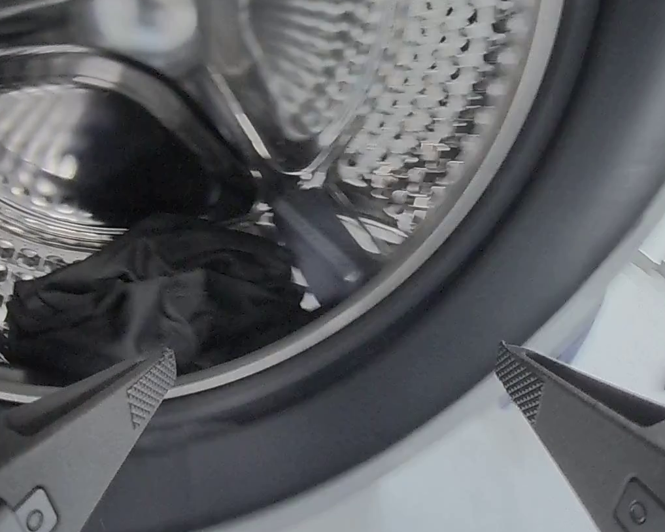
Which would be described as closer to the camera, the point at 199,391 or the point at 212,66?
the point at 199,391

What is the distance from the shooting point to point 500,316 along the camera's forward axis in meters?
0.152

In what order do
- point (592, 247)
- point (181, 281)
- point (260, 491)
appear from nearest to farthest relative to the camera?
point (592, 247) < point (260, 491) < point (181, 281)

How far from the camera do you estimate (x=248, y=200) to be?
0.372 metres

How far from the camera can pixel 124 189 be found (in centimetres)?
29.5

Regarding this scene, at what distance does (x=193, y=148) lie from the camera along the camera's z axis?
11.56 inches

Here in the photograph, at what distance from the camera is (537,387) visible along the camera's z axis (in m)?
0.084

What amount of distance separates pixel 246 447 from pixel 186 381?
0.047 m

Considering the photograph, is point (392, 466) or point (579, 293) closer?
point (579, 293)

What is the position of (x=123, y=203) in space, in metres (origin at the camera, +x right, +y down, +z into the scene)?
(-0.211, -0.054, 0.305)

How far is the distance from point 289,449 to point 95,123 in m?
0.284

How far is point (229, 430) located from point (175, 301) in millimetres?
84

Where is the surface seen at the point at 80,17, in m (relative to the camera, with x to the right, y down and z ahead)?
(-0.182, -0.163, 0.160)

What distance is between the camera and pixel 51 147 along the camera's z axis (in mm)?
230

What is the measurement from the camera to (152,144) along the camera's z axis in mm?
273

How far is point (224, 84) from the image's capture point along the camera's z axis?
25.1 centimetres

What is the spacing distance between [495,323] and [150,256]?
21.7 centimetres
